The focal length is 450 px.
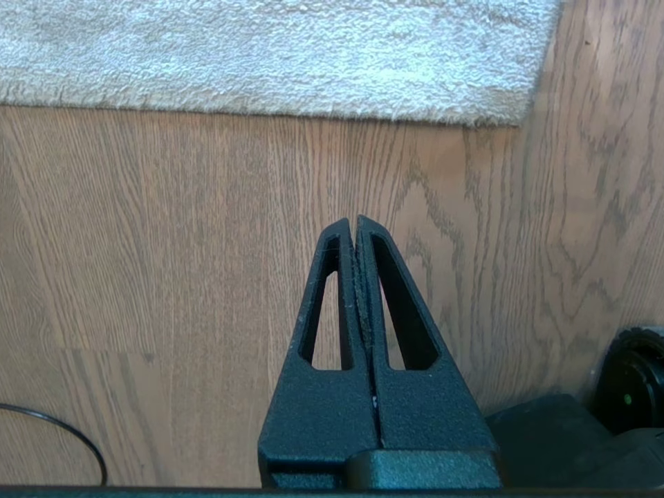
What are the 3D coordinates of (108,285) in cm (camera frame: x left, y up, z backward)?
(24.9, -4.1, -48.3)

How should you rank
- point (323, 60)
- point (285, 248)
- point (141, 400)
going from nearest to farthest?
point (323, 60) → point (285, 248) → point (141, 400)

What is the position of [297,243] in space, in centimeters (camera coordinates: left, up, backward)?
(3.6, 0.4, -46.2)

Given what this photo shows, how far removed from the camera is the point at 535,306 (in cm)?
49.1

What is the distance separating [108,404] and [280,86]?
0.446m

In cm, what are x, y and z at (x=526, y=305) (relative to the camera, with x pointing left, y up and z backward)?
(-21.0, -6.2, -49.1)

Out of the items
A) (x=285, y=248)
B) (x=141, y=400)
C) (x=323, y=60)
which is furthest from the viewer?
(x=141, y=400)

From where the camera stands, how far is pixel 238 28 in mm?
372

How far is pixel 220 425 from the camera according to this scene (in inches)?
22.14

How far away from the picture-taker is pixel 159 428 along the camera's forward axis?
0.566m

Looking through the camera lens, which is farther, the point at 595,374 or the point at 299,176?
the point at 595,374

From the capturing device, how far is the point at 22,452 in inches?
22.96

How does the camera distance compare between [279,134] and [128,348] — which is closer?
[279,134]

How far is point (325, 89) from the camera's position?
387 millimetres

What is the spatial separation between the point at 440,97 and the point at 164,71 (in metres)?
0.239

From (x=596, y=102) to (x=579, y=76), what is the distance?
0.029m

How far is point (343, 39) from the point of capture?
1.236 feet

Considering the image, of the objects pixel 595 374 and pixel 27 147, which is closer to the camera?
pixel 27 147

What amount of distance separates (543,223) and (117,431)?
0.572 m

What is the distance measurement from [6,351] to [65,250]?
173 millimetres

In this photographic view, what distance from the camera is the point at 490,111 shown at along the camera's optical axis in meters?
0.390

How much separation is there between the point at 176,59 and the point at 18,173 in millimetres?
206

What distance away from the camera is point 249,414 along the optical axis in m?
0.555
